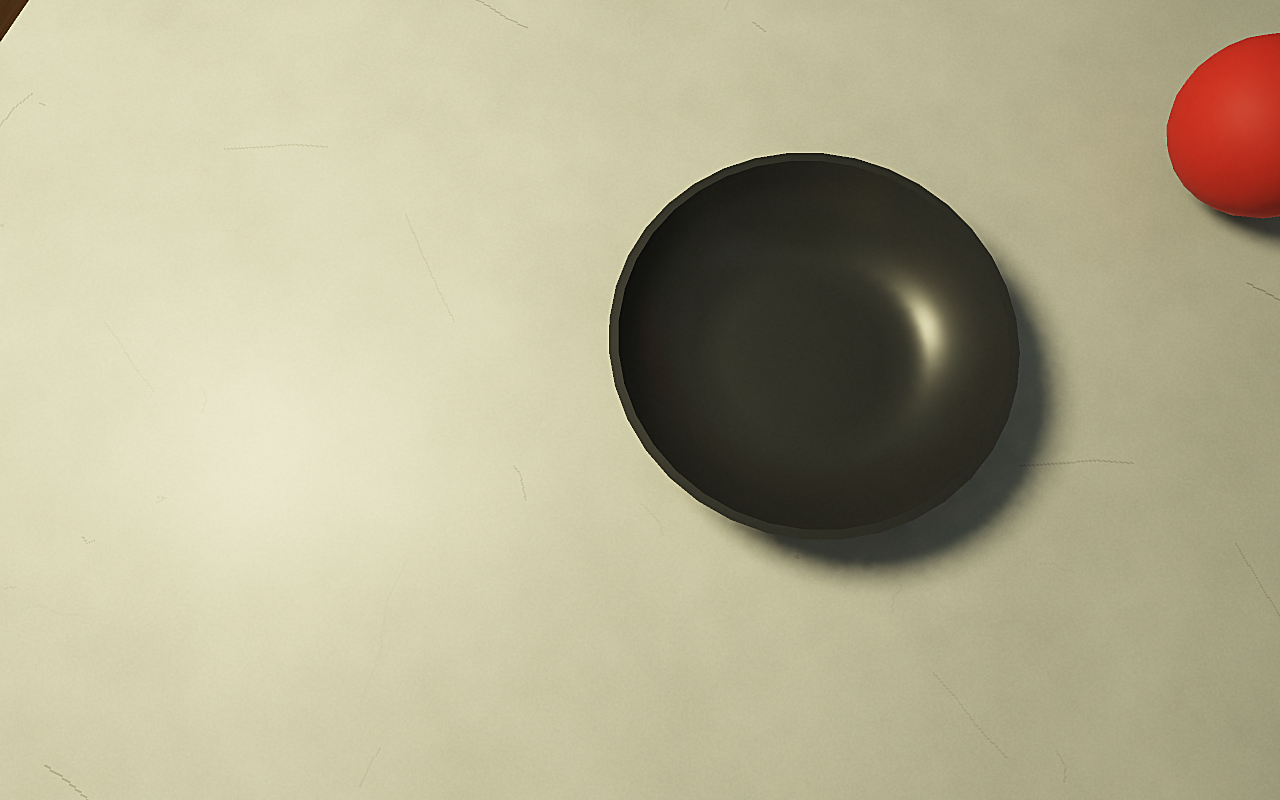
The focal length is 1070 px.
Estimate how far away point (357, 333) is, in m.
0.367
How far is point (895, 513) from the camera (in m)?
0.324
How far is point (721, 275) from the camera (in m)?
0.367
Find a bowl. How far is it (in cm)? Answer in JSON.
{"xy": [814, 346], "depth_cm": 36.1}
